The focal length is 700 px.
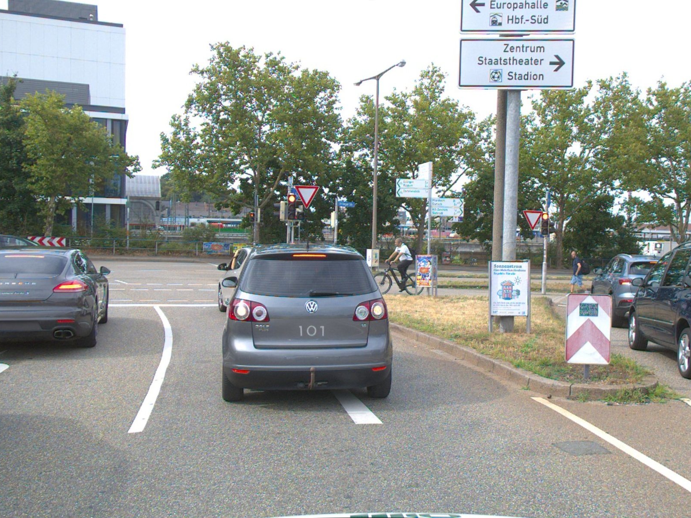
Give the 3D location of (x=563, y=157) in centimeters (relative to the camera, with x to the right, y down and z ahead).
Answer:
(1706, -756, 5395)

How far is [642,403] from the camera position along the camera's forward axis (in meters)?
7.03

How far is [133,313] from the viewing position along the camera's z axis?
50.2 ft

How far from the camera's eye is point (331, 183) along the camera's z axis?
47867 millimetres

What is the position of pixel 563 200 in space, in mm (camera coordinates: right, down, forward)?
(17164, -4423, 54353)

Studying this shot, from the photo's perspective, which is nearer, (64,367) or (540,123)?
(64,367)

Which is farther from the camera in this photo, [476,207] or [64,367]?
[476,207]

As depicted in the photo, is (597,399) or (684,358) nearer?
(597,399)

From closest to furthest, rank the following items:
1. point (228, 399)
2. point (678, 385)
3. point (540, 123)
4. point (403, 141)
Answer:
point (228, 399)
point (678, 385)
point (403, 141)
point (540, 123)

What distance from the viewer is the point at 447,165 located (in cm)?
4720

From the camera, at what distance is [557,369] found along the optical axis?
8116mm

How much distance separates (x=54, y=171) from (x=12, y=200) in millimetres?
3769

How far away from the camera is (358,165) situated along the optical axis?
5094 cm

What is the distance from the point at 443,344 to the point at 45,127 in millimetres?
35764

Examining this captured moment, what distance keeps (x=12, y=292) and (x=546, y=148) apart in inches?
1789

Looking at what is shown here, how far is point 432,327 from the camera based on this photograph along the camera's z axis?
466 inches

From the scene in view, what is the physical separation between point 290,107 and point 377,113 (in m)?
7.19

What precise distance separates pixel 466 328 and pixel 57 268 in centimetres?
657

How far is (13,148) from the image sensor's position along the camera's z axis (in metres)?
43.1

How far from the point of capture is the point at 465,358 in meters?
9.77

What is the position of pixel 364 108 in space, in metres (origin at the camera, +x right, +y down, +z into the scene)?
(1.26, -9.48, 46.17)

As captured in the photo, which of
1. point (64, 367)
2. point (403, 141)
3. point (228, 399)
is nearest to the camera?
point (228, 399)

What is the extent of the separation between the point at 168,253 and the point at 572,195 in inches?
1339
